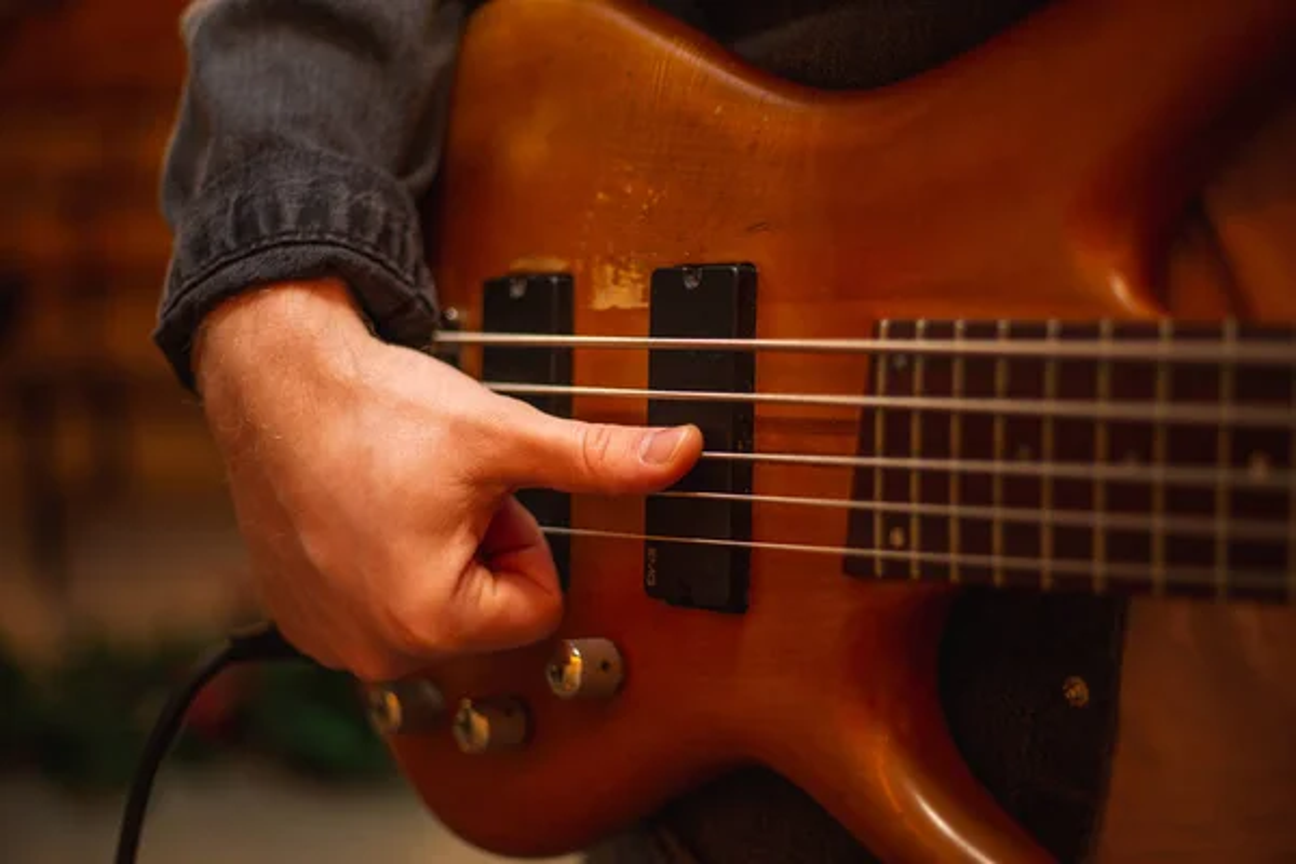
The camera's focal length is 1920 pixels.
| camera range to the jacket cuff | 63.9 centimeters. |
